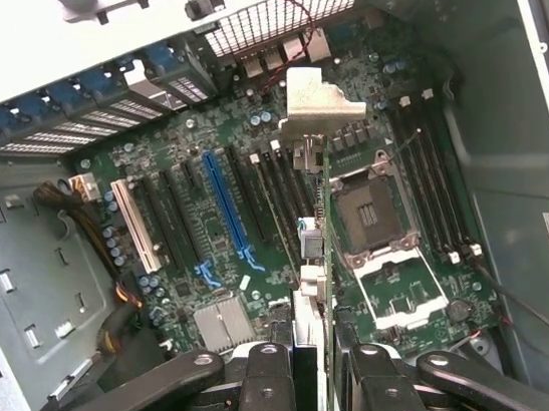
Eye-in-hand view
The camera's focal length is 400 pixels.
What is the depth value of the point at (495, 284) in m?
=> 0.320 meters.
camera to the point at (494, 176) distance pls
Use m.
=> 0.301 meters.
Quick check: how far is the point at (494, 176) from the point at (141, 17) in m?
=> 0.269 meters.
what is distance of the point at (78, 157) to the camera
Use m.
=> 0.354 meters.
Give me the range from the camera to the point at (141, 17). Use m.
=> 0.197 meters.
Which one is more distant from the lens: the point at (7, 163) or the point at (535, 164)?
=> The point at (7, 163).
